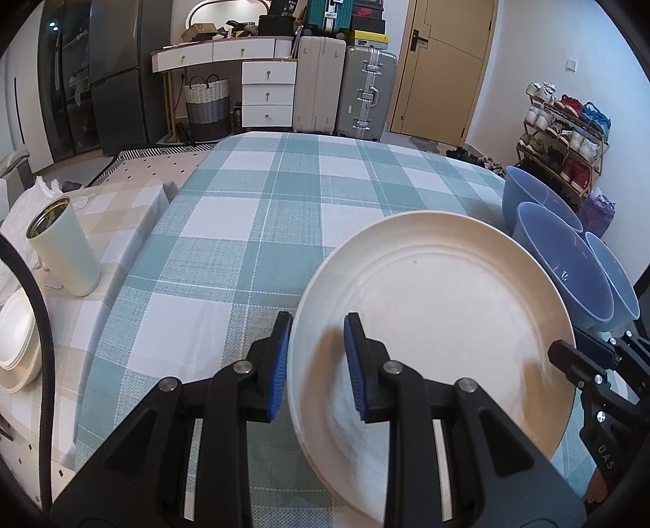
(1) Does the checked tablecloth at pixel x=284, y=194 lie beyond 20 cm of the camera? Yes or no?
Solution: yes
(2) what depth is the point at x=245, y=168 at
Solution: 41.1 cm
(3) Work out how far the point at x=492, y=129 is from the camera's viewpoint.
Solution: 226.2 cm
(4) Could you estimate how far the point at x=522, y=192 is from the camera?
Solution: 29.2 cm
(5) Estimate the distance from the camera to the point at x=508, y=155.
Solution: 205.5 cm
(6) Looking at this photo, is the point at x=288, y=96 or the point at x=432, y=194 farther from where the picture was taken?
Solution: the point at x=288, y=96
(7) Find the distance between the checked tablecloth at pixel x=284, y=194 and the point at x=432, y=194.
Solution: 27.7 cm
